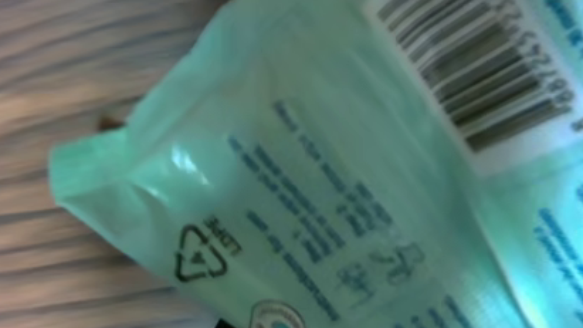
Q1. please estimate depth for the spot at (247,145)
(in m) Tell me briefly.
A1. 0.072 metres or so.

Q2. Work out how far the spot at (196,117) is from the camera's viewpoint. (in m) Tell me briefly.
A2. The depth is 0.073 metres.

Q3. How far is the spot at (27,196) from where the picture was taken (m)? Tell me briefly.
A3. Maybe 0.085 metres.

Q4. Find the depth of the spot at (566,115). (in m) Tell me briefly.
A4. I'd estimate 0.071 metres.

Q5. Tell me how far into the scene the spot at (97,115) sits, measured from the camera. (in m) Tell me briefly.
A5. 0.080 metres.

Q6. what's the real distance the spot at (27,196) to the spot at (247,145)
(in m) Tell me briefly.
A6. About 0.047 metres.

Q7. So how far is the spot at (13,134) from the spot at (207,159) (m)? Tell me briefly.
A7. It comes to 0.039 metres.

